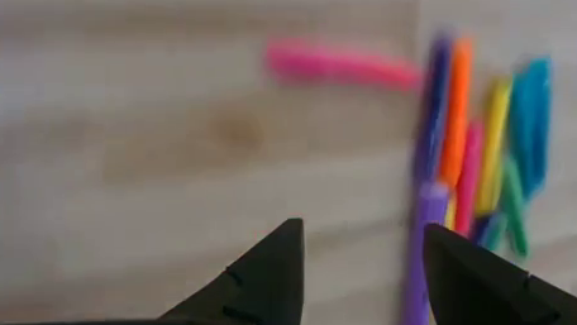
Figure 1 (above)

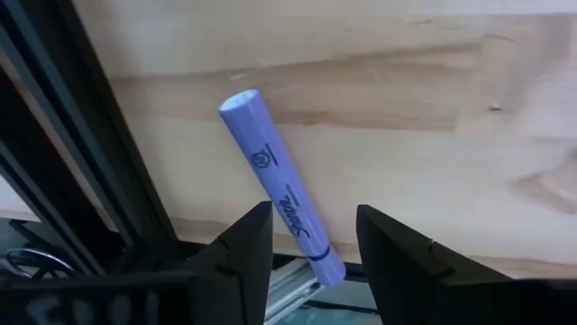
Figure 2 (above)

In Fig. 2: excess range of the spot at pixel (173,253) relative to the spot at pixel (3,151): 2.2 inches
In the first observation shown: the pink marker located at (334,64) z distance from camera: 8.0 inches
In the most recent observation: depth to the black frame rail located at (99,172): 5.8 inches
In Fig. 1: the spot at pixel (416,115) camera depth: 8.9 inches
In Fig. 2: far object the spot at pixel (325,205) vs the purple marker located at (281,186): the spot at pixel (325,205)
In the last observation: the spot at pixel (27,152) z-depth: 5.8 inches
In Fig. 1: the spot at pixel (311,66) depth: 8.1 inches
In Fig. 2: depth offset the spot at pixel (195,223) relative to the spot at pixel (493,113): 3.2 inches
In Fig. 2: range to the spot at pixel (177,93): 5.1 inches
